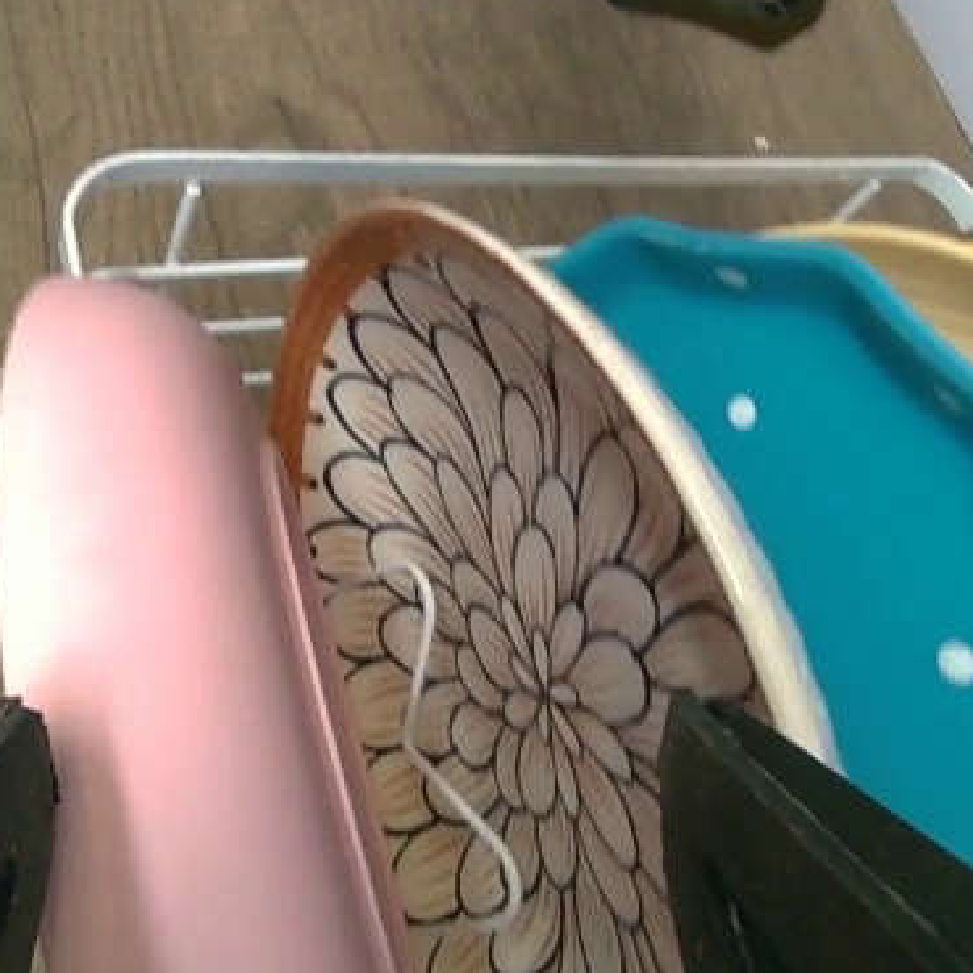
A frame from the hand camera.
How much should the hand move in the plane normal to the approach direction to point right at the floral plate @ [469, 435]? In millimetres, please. Go 25 mm right and 34 mm down.
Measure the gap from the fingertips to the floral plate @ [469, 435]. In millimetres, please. Close to 138 mm.
